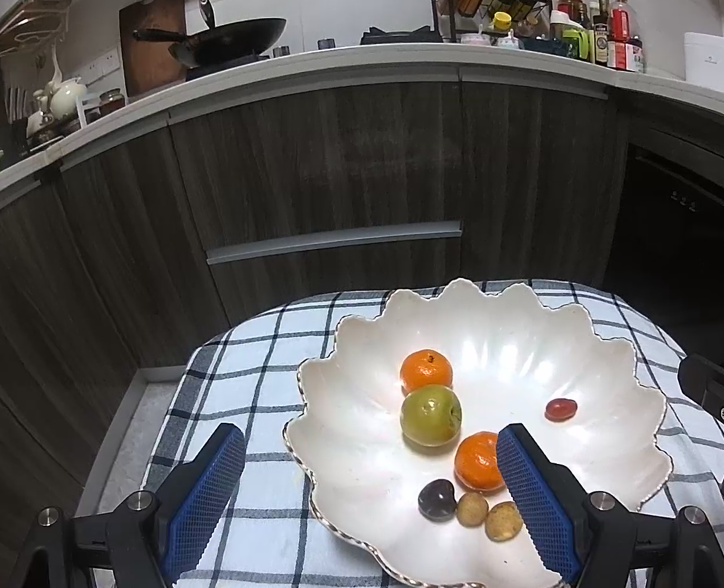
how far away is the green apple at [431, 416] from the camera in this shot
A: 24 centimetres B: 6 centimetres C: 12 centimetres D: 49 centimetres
A

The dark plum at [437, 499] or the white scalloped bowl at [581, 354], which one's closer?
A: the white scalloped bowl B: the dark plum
B

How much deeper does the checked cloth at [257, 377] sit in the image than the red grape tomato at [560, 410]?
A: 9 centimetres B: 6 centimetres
A

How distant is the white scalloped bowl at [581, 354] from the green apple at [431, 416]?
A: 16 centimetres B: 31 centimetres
A

